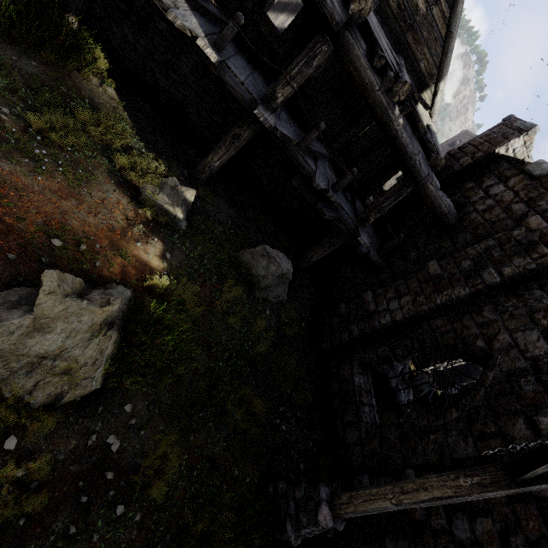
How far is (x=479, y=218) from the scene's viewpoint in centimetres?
798

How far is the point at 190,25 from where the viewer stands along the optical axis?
5180 mm

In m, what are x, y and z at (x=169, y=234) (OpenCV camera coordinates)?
(-2.10, -0.80, 5.47)

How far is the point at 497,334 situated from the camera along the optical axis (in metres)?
6.00

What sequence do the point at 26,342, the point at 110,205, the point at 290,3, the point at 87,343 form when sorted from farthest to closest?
1. the point at 290,3
2. the point at 110,205
3. the point at 87,343
4. the point at 26,342

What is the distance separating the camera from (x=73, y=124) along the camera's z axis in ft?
18.0

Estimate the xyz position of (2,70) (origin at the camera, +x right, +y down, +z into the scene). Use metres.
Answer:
(-4.92, -3.69, 4.98)

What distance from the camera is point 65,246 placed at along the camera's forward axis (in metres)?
3.99

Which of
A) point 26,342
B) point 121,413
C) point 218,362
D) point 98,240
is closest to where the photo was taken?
point 26,342

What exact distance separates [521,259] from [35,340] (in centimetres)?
893

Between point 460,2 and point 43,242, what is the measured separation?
10.5 m

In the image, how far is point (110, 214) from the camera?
4797 mm

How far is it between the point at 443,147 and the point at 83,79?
94.7ft

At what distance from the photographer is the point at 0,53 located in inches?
202

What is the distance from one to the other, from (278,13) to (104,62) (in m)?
15.8

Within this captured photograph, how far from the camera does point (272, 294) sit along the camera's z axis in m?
7.50

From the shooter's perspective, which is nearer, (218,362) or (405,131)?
(218,362)

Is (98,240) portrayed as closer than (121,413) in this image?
No

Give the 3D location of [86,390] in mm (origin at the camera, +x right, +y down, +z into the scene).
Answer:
(-2275, 1415, 3316)

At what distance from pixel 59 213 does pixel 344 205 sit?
22.2 feet

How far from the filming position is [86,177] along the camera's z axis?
4.82 meters

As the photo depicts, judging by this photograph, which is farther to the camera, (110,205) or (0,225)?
(110,205)

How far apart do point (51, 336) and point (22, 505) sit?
1643 millimetres
